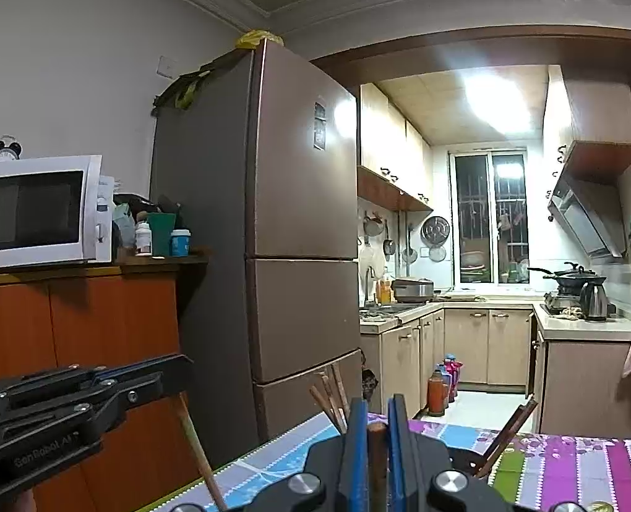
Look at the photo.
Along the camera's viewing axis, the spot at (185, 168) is 4 feet out.
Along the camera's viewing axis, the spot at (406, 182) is 9 feet out.
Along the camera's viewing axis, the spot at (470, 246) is 11 feet out.
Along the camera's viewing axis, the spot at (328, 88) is 4 feet out.
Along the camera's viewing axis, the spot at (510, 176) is 11 feet out.
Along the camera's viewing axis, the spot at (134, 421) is 3 feet out.
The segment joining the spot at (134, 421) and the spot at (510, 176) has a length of 12 feet.
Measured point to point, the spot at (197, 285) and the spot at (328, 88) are 3 feet apart.
